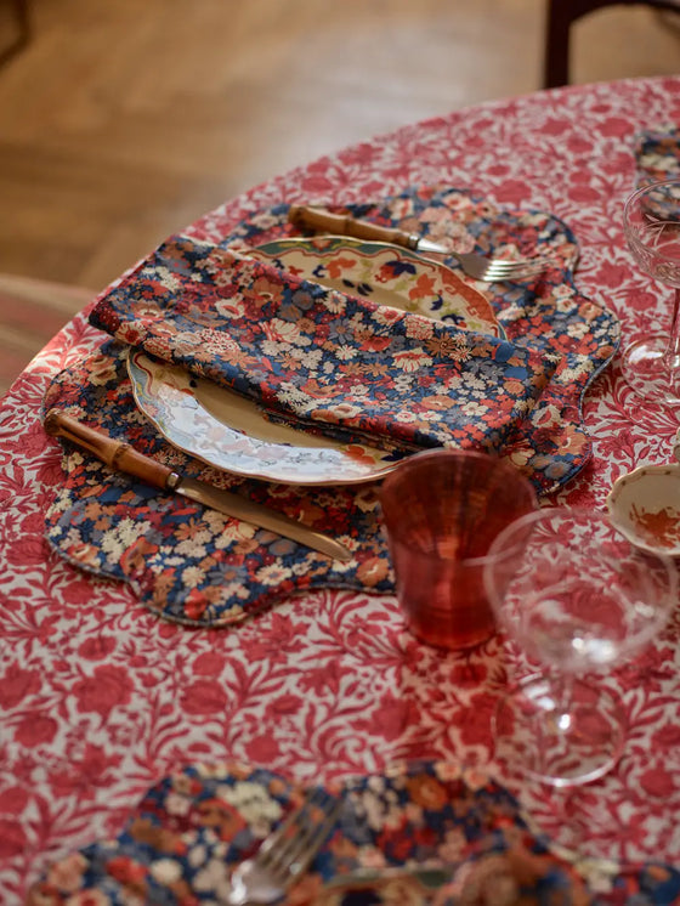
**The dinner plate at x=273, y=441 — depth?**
99 cm

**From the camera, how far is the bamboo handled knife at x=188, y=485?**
98 cm

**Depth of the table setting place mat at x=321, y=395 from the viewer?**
100 cm

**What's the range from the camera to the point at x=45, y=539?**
97 cm

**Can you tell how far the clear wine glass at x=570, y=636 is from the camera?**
87 cm

